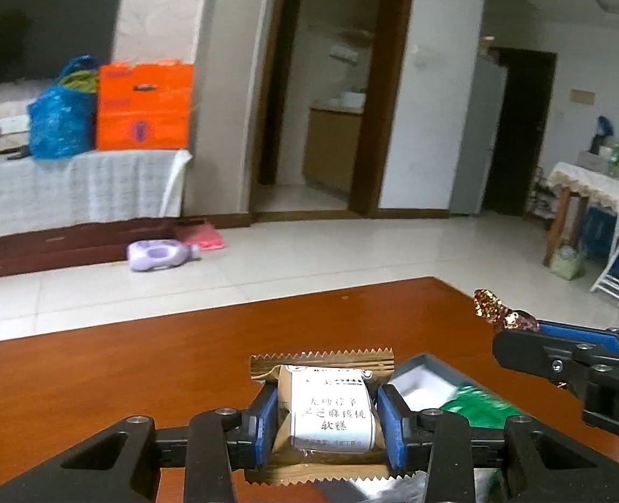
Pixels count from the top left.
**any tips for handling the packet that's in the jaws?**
Grip gently, avoid crushing it.

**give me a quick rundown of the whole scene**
A gripper is holding a small wrapped snack above a reddish-brown table, with a grey container holding something green just behind it. Behind the table is a room with pale floor tiles, an open doorway, and a purple bottle lying on the floor. An orange box and a blue plastic bag sit on a cloth-covered surface at the left.

**Camera-to-wooden table seen at x=53, y=387 range? Answer in m. Digits only.**
0.31

**i need the depth for the gold-edged cake packet seen at x=331, y=413
Answer in m. Digits only.**
0.12

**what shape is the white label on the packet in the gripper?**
It's roughly rectangular.

